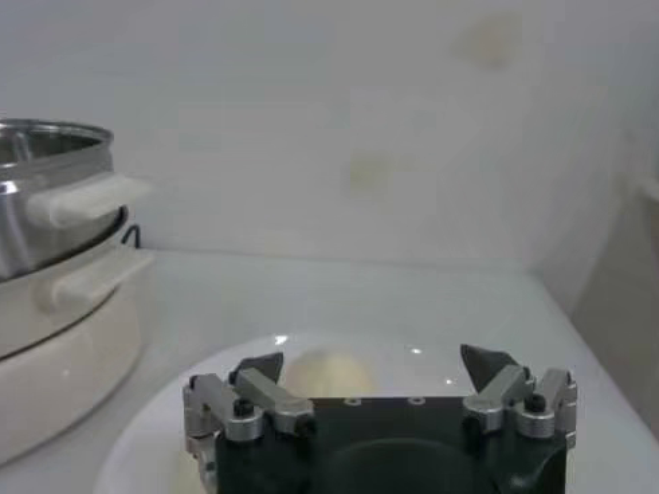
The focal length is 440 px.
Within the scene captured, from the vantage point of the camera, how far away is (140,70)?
24.69 inches

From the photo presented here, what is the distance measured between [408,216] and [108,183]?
426 mm

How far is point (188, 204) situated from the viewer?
69.0cm

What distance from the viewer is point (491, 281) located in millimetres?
643

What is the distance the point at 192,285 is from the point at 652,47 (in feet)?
2.241

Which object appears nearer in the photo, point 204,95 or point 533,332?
point 533,332

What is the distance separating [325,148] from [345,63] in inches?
4.56

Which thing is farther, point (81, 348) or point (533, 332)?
point (533, 332)

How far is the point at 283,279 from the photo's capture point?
2.076 ft

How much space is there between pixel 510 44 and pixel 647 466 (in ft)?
1.633

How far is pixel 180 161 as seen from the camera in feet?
2.188

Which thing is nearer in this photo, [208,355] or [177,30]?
[208,355]

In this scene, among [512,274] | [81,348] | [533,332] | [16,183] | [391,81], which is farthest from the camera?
[512,274]

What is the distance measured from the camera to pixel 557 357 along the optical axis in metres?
0.472

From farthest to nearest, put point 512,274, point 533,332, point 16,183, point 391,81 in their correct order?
point 512,274, point 391,81, point 533,332, point 16,183

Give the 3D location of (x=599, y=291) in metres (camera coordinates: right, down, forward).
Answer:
(0.427, 0.071, 0.672)

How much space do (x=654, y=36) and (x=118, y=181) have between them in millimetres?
651

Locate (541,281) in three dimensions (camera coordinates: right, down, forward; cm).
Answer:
(33.4, 5.4, 67.6)

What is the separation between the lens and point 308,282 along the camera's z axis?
0.625m

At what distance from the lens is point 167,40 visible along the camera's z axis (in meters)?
0.610

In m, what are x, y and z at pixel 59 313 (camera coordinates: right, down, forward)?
(-0.199, 0.049, 0.335)

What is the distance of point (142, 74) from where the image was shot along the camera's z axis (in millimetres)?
629

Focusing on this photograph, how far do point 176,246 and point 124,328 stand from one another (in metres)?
0.309
